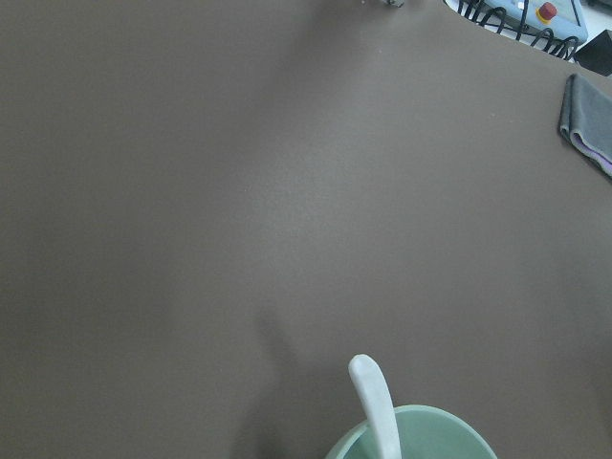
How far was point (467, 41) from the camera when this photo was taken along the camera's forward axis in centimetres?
52.0

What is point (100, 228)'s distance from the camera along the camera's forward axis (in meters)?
0.277

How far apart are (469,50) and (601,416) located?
15.79 inches

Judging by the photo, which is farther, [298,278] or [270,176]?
[270,176]

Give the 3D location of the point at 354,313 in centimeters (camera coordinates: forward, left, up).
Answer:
(32.8, -3.5, -6.0)

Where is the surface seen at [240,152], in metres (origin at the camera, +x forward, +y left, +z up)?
(0.339, 0.050, 0.061)

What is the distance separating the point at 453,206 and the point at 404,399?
18.3 cm

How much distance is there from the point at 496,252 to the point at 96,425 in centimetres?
34.8

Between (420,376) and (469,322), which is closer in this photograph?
(420,376)

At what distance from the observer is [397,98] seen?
17.09 inches

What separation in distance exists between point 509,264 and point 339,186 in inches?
7.11

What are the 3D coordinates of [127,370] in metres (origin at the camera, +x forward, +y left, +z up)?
(0.255, 0.102, -0.079)

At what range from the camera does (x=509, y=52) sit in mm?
550

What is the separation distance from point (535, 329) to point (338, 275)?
199 millimetres

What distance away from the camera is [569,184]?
500 mm

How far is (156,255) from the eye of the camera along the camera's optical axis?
28.5 centimetres

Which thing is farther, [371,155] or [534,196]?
[534,196]

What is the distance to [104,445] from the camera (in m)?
0.238

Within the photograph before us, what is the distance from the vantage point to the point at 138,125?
31.3 centimetres

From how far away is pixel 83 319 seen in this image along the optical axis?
255 mm

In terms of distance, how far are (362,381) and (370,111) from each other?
0.260m

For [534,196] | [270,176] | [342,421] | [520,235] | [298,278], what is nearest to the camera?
[342,421]

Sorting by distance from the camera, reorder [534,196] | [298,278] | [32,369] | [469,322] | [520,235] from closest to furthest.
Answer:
[32,369]
[298,278]
[469,322]
[520,235]
[534,196]
